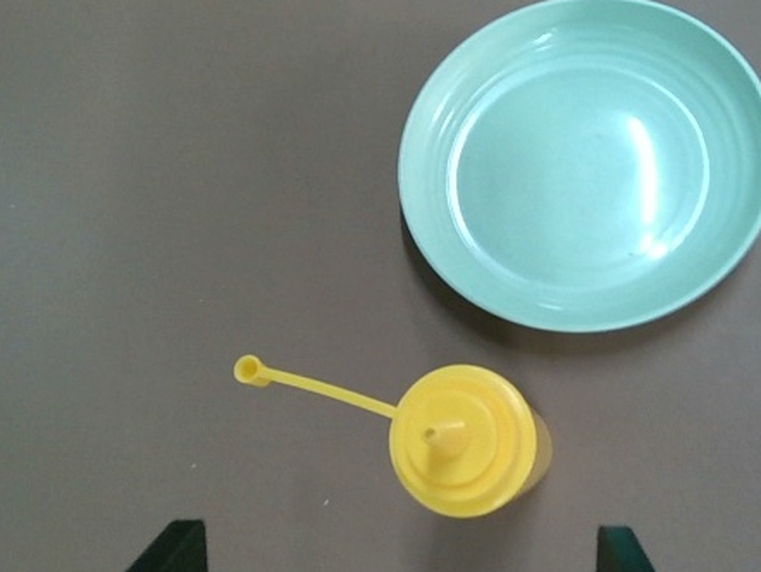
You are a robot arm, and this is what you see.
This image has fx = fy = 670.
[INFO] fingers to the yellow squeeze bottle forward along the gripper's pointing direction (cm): 3.4
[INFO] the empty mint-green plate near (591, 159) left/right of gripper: right
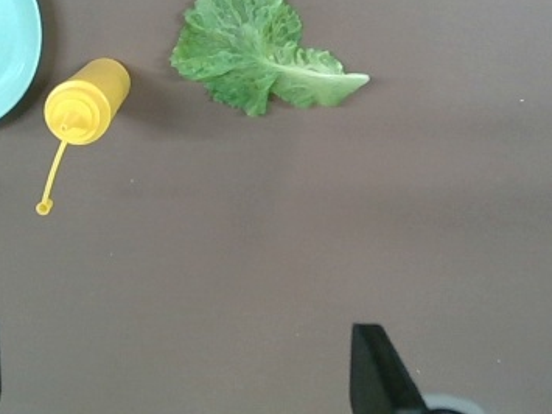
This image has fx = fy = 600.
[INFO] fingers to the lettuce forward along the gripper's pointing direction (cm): 38.8
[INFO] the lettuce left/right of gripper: right
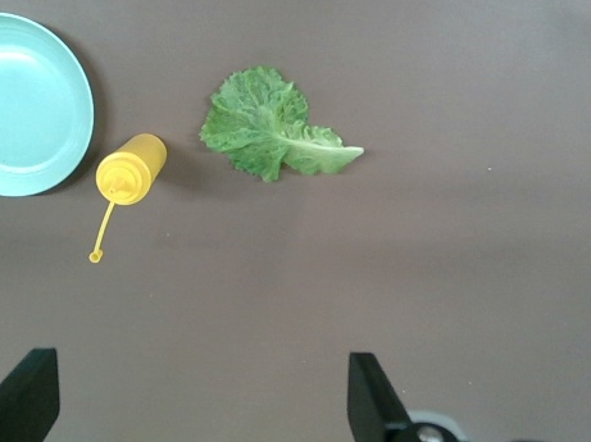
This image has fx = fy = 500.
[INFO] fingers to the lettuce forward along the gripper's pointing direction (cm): 38.8
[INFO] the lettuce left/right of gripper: right
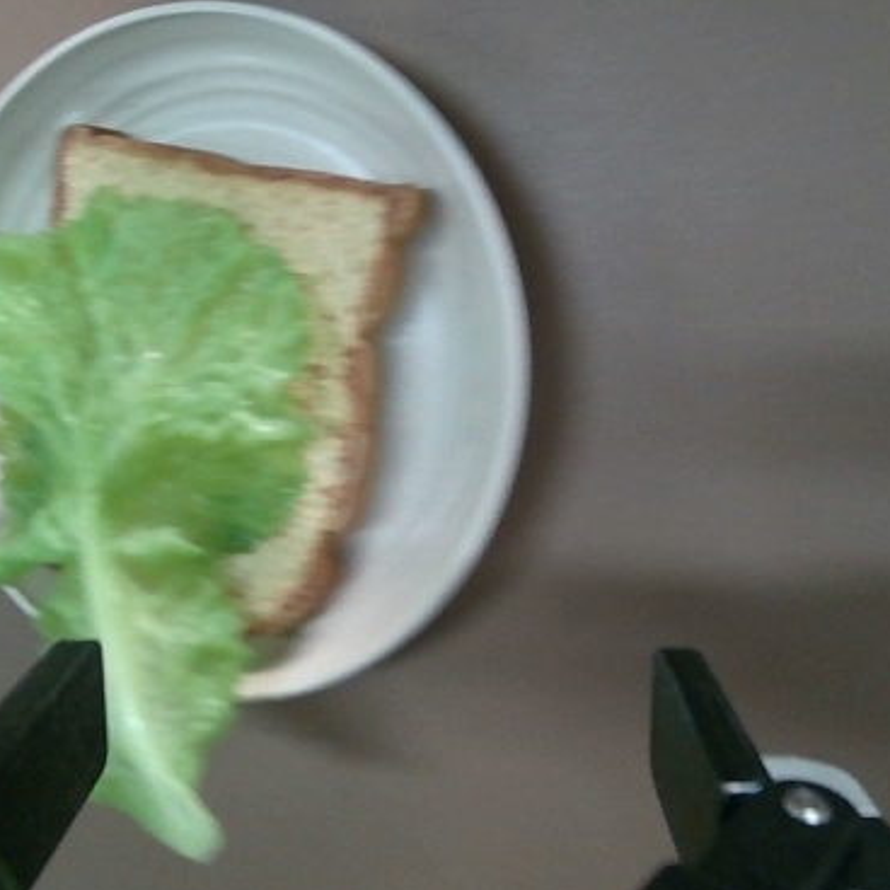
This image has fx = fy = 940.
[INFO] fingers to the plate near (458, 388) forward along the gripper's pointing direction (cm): 9.8
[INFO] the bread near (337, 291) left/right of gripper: left
